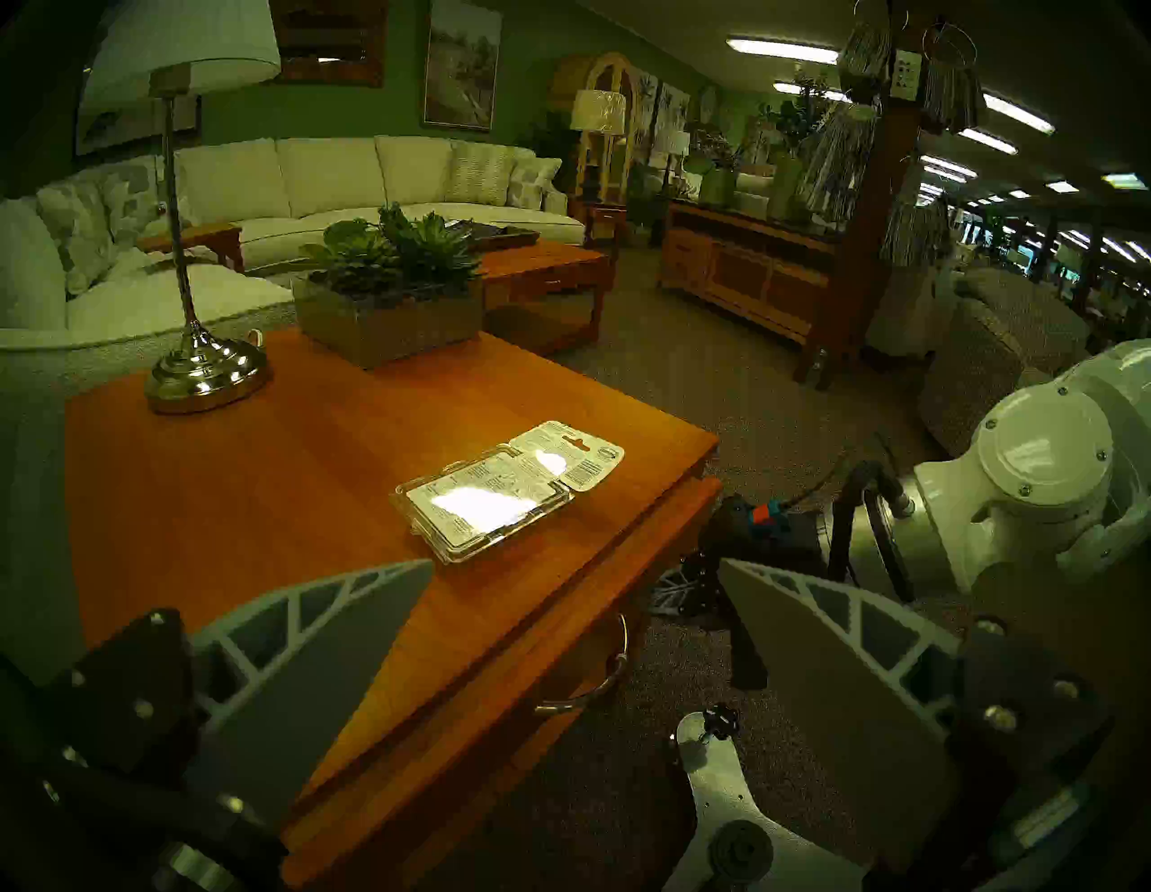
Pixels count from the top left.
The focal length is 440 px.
- Tell me the actual length of the package at (473, 503). Tell me briefly.
- Roughly 0.176 m.
- Say how far the lamp at (601, 109) is from the package at (473, 503). Tell me briefly.
- Just about 3.228 m.
